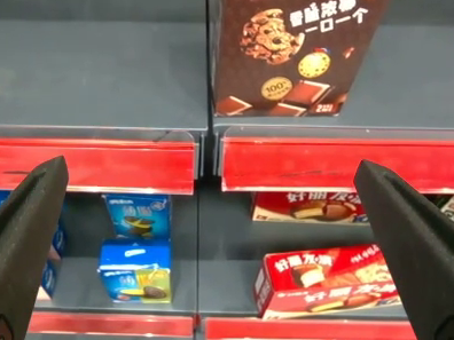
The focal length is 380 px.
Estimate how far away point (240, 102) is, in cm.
25.1
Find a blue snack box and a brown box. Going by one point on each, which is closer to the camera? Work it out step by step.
Blue snack box: pixel (134, 269), depth ~ 49.6 cm
Brown box: pixel (295, 23), depth ~ 20.3 cm
Comparison: 20.3 < 49.6
Closer: brown box
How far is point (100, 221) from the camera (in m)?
0.67
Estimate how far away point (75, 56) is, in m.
0.31
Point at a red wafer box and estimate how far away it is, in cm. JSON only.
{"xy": [315, 281], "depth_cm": 49.3}
